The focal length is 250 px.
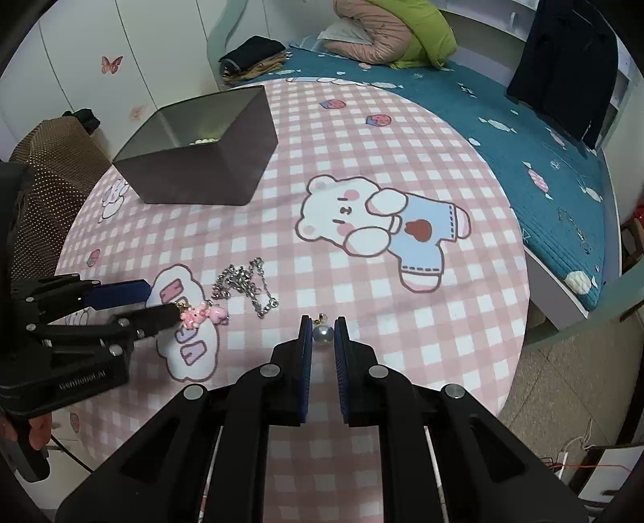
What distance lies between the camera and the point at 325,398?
0.13 meters

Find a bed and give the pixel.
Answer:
[523, 133]

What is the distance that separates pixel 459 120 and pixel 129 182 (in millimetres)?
948

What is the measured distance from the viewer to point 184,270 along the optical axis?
17.6 centimetres

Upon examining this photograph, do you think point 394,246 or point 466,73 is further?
point 466,73

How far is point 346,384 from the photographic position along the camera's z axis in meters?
0.07

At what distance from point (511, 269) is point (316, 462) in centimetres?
19.0

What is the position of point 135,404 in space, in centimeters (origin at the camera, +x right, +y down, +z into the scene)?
(-14.4, 11.1, 12.7)

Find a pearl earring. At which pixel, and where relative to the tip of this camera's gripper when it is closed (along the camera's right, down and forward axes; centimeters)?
(323, 334), offset (0.0, 0.2, -0.2)

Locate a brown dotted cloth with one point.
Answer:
(44, 177)

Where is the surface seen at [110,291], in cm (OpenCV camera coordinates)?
(-15.4, 2.2, 13.1)

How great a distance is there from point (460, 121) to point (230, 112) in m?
0.83

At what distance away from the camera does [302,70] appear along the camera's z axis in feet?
3.14

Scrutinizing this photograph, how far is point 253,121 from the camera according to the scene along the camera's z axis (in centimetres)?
17.5

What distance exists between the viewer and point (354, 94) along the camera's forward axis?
27.7 cm

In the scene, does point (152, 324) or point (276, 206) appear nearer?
point (152, 324)

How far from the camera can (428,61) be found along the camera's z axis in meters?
0.91

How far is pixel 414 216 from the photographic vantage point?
179mm

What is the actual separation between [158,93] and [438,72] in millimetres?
1492

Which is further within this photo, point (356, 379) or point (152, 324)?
point (152, 324)
